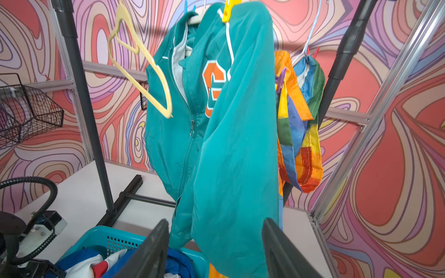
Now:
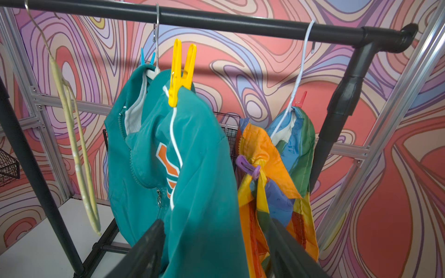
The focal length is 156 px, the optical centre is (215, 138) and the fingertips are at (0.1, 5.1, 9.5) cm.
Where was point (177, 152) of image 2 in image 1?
[230, 50]
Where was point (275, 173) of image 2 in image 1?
[292, 96]
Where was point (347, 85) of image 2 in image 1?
[354, 28]
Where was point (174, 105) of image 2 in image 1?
[227, 20]
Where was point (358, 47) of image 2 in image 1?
out of view
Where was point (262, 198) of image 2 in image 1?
[283, 104]
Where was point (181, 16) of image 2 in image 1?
out of view
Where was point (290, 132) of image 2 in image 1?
[304, 80]
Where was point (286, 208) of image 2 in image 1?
[299, 127]
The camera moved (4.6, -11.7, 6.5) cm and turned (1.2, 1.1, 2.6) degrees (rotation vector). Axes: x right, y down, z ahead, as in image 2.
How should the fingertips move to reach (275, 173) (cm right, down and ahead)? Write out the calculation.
In image 1: (292, 96)
Lens distortion: small
Corrected for the turn = (292, 96) rotated by (-1.2, -1.1, -2.6) degrees = (286, 97)
Parallax in y = 97 - 173 = -76 px
Pixels from centre = 97 - 138 = -41 px
Depth = (focal length × move down - pixels from centre × move ahead) / parallax = (156 × (-11.7) - (-41) × 6.5) / (-76) = (-1825.2 - (-266.5)) / (-76) = -1558.7 / (-76) = 20.5 cm
Right of the camera ≈ 8.0 cm
Down from the camera ≈ 4.3 cm
Offset = (right, down, depth) - fingertips = (8.0, 4.3, 20.5) - (0.1, 5.1, 9.5) = (7.9, -0.8, 11.0) cm
Between the fingers? no
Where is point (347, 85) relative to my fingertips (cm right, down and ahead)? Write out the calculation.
In image 1: (354, 28)
Lens distortion: small, but non-square pixels can throw off triangulation
Depth ≈ 21.4 cm
Right of the camera ≈ 18.3 cm
Down from the camera ≈ -6.8 cm
Offset = (right, down, depth) - fingertips = (18.3, -6.8, 21.4) - (0.1, 5.1, 9.5) = (18.2, -11.9, 11.9) cm
Between the fingers? no
